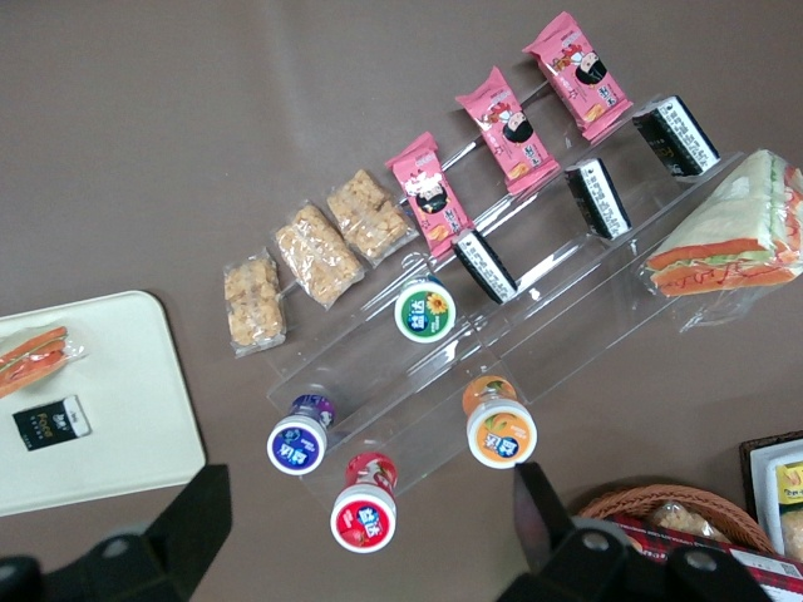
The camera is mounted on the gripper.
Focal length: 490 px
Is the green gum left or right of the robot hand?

I'd say right.

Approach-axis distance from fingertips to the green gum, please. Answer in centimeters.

Estimated 28.3 centimeters.

